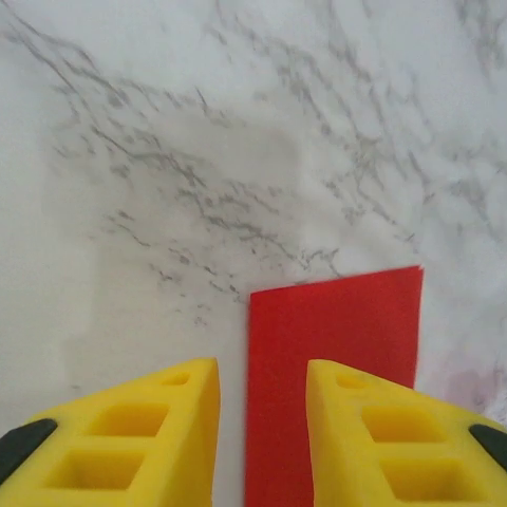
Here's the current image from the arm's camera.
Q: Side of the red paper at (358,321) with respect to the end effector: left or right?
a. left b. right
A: b
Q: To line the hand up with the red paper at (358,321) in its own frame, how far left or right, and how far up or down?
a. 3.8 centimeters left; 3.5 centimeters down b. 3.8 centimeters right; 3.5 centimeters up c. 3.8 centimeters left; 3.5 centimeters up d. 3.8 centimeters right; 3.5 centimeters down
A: d
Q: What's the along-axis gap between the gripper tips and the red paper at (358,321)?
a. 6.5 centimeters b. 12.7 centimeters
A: a
